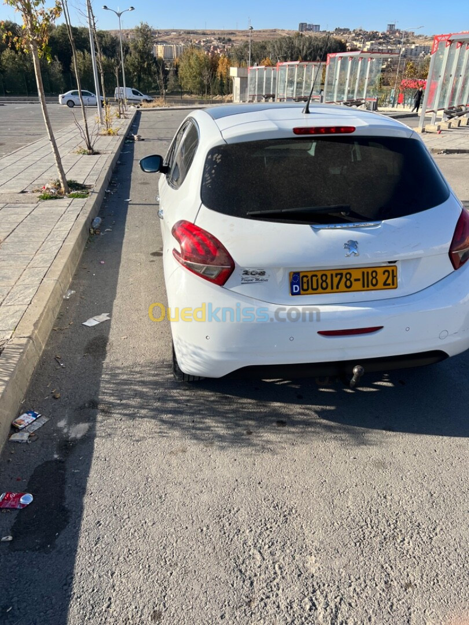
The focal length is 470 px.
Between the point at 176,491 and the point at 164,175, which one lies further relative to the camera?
the point at 164,175

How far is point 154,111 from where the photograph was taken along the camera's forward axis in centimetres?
3466

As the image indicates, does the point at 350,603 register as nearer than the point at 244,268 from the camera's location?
Yes

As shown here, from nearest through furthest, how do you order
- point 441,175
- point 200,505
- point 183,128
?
point 200,505 → point 441,175 → point 183,128

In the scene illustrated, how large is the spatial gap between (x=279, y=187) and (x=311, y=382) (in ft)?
4.87

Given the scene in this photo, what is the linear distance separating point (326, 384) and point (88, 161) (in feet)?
35.5

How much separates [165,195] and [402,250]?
2158 millimetres

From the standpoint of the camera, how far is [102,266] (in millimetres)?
5711

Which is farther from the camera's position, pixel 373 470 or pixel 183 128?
pixel 183 128

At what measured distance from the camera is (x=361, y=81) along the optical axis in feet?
92.2

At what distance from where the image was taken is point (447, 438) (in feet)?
9.53

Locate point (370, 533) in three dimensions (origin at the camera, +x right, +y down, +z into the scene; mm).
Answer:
(660, 1073, 2283)

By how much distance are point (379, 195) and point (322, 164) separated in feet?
1.24

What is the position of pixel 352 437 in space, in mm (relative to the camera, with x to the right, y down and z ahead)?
(730, 777, 2912)

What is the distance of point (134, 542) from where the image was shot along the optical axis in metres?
2.22

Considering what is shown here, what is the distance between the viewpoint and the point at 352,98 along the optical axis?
93.2 feet

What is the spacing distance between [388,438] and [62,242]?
4.61m

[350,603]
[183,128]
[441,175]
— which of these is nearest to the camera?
[350,603]

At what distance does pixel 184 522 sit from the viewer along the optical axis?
2.32m

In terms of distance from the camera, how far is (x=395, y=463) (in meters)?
2.71

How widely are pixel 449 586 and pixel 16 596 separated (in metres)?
1.84

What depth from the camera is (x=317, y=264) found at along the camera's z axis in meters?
2.57

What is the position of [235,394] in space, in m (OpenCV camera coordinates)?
(0.01, 0.58, 3.32)
